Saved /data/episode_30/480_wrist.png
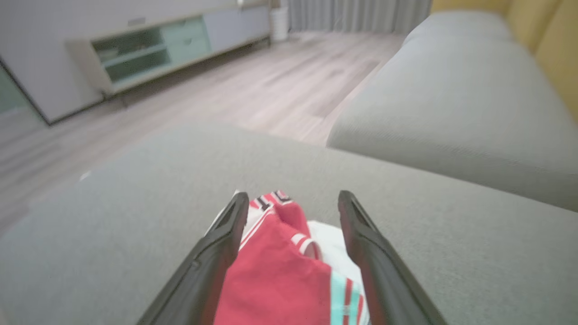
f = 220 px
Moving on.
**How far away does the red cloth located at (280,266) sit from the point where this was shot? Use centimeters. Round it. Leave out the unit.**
14

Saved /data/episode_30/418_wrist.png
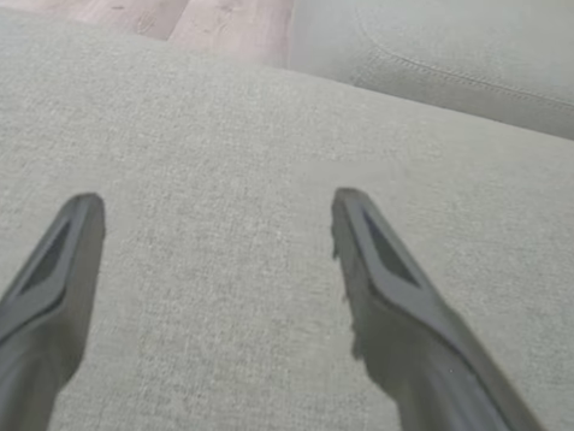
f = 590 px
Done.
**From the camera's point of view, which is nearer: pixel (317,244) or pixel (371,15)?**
pixel (317,244)

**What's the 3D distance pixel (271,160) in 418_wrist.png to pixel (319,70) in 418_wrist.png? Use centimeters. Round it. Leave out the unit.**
45

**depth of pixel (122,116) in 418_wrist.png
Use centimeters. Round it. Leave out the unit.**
33

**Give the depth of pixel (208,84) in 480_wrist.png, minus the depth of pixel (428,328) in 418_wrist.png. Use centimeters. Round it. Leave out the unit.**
188

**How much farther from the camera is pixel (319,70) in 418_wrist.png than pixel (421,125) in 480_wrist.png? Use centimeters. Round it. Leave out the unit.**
24

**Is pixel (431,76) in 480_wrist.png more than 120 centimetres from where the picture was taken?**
No.

